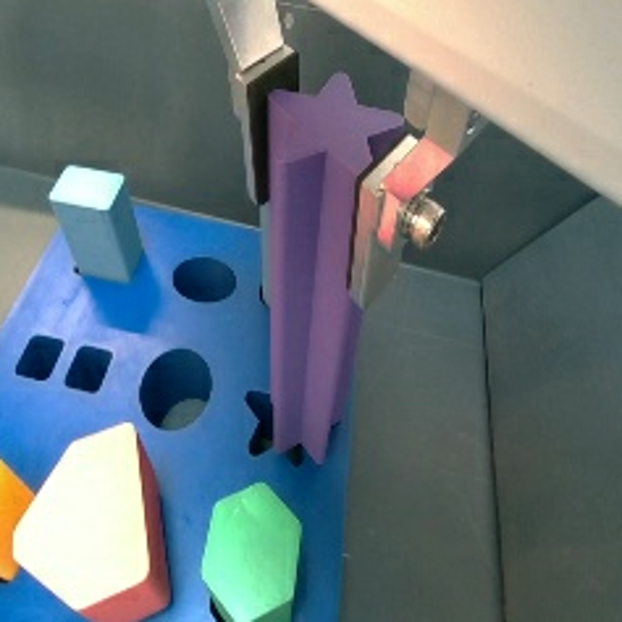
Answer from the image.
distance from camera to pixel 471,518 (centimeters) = 27.4
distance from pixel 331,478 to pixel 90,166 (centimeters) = 32.9
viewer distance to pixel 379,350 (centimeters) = 33.1
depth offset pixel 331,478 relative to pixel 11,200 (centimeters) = -15.0
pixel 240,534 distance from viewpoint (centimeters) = 16.3
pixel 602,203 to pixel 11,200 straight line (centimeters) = 51.0
